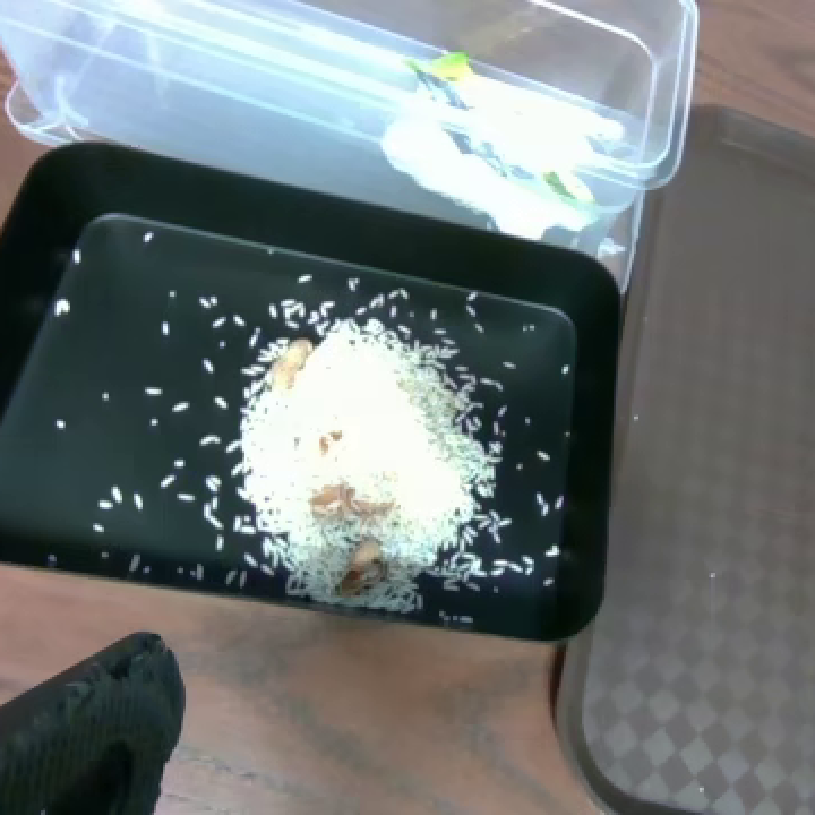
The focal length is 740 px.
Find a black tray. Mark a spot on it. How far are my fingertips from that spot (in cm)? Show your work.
Where the fingertips would meet: pixel (503, 669), depth ≈ 9.5 cm
Black tray: pixel (146, 234), depth ≈ 35.7 cm
Forward = object depth − fingertip depth = 35.7 − 9.5 = 26.2 cm
Right of the fingertips ≈ -17.7 cm
Down from the fingertips ≈ -11.9 cm
Total distance = √(forward² + right² + down²) = √(26.2² + (-17.7)² + (-11.9)²) = 33.8 cm
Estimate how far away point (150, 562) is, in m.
0.302
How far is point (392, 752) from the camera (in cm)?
29.9
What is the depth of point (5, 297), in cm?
30.6
